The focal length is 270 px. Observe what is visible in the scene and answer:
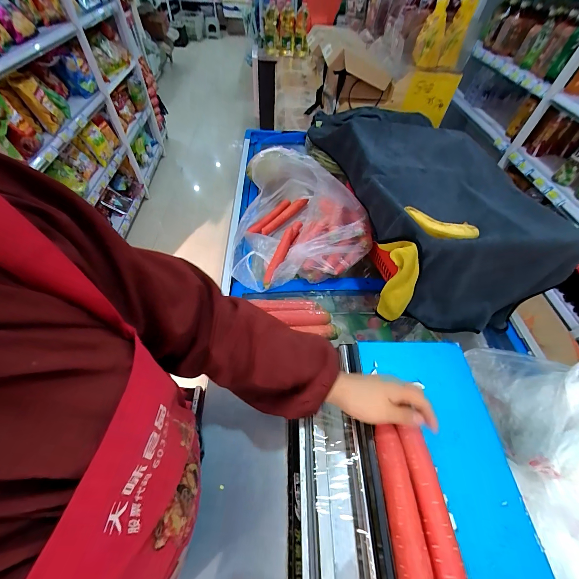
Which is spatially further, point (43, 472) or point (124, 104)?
point (124, 104)

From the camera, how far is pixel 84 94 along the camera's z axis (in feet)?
5.50

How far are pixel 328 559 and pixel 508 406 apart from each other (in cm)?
46.5

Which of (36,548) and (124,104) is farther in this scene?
(124,104)

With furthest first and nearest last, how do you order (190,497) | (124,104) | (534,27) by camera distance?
(124,104)
(534,27)
(190,497)

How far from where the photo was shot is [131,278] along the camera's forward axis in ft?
0.76

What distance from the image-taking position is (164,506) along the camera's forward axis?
206mm

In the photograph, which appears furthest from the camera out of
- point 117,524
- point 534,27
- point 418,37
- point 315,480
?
point 534,27

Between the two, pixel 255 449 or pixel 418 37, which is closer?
pixel 255 449

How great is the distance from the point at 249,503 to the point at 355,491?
0.515ft

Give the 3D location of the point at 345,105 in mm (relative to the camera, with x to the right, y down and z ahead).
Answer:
(269, -880, 1299)

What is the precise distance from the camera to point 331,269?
2.330ft

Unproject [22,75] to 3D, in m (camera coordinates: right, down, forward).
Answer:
(-1.210, -0.970, 1.228)

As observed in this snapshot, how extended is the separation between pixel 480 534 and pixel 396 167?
2.397 feet

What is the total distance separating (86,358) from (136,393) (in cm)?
4.2

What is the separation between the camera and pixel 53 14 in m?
1.34

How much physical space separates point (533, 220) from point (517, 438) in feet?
1.54

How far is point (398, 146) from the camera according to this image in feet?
2.67

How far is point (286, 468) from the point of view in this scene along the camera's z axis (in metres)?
0.41

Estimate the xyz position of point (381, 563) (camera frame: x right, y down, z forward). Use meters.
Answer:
(0.099, 0.296, 0.294)

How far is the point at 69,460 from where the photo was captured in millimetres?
148

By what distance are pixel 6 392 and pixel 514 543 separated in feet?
1.62

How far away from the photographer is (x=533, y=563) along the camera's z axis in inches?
11.71
